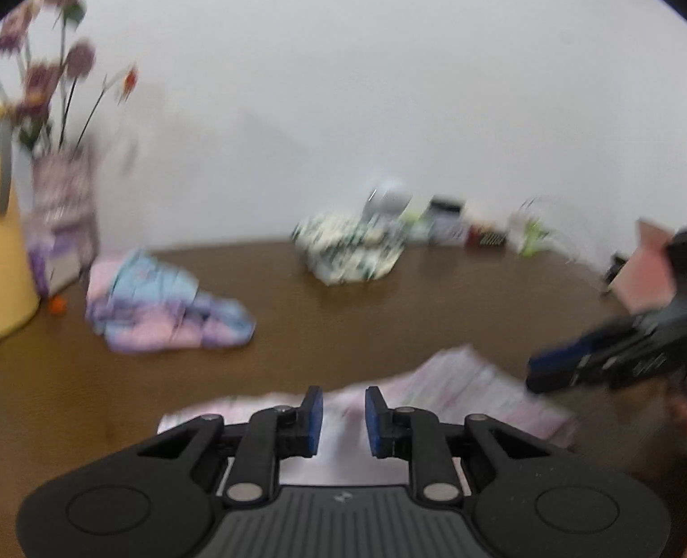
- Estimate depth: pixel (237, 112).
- 595mm
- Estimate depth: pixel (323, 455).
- 195mm
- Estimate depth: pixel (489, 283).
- 533mm
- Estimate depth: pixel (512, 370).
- 301mm
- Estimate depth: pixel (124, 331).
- 303mm
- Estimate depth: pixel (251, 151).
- 635mm
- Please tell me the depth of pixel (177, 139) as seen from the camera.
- 574mm
